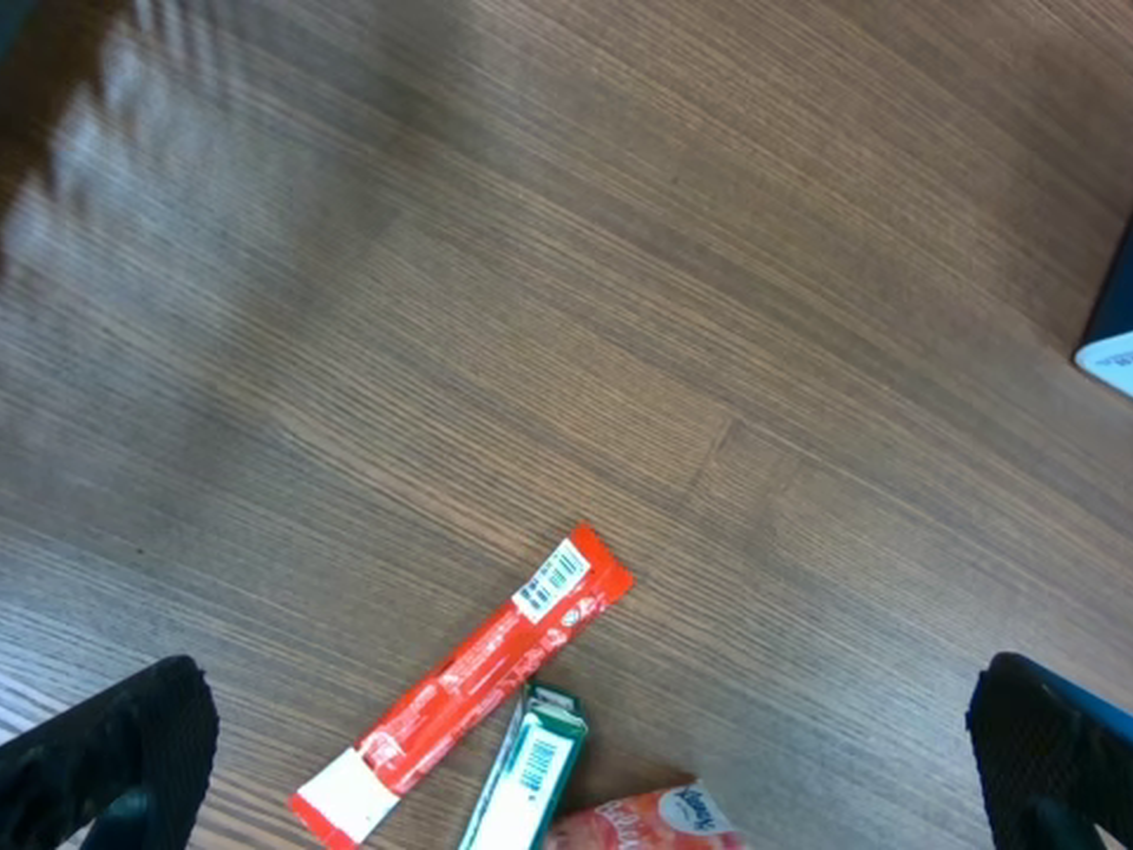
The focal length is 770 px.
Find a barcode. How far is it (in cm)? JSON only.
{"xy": [565, 565], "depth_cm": 31.1}
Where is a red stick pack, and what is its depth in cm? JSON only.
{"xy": [345, 801], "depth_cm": 29.1}
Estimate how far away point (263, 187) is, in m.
0.291
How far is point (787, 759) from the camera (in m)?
0.341
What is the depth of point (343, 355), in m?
0.298
